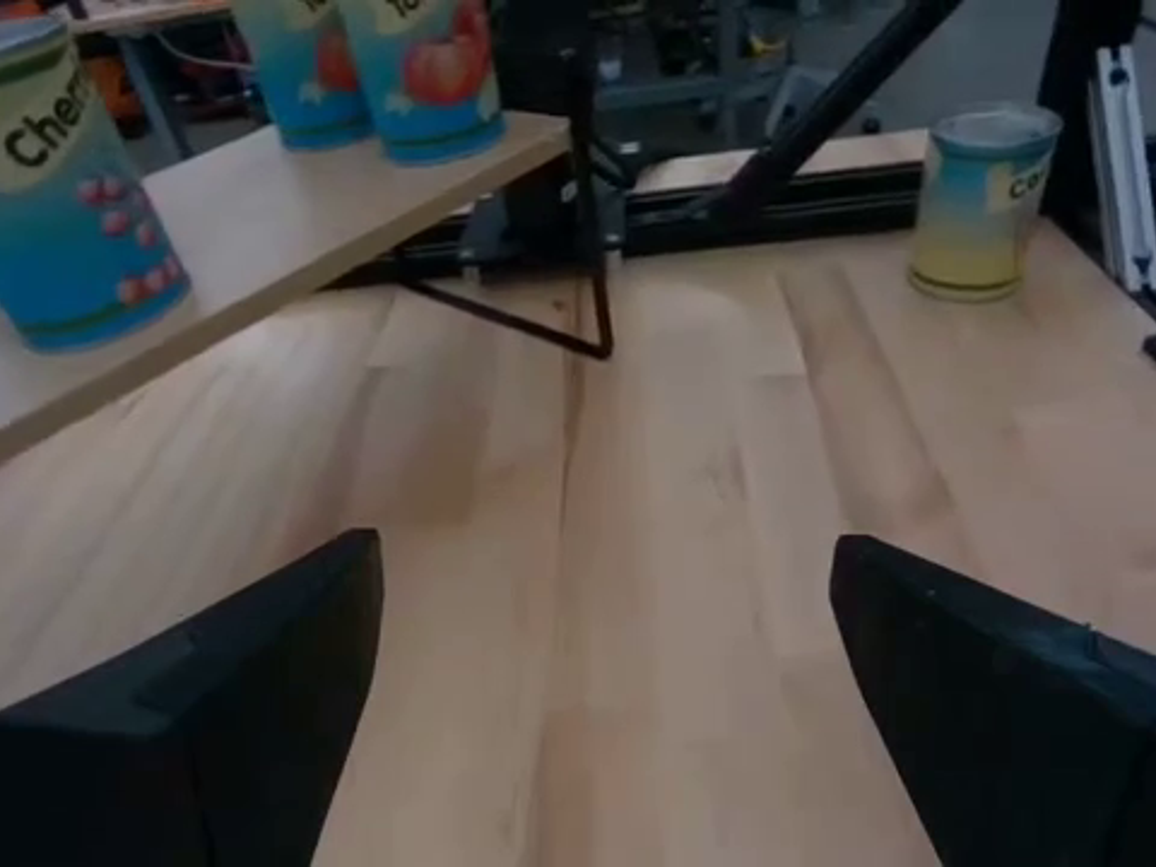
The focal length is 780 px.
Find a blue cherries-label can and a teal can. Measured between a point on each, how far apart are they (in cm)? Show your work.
Blue cherries-label can: pixel (995, 140), depth ≈ 42.6 cm
Teal can: pixel (417, 37), depth ≈ 35.0 cm
Offset in the image plane ≈ 30.5 cm
Depth offset = 42.6 − 35.0 = 7.6 cm
Distance = √(offset in the image plane² + depth offset²) = √(30.5² + 7.6²) = 31.4 cm
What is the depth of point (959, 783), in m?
0.081
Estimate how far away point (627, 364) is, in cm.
48.3
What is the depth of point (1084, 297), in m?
0.466
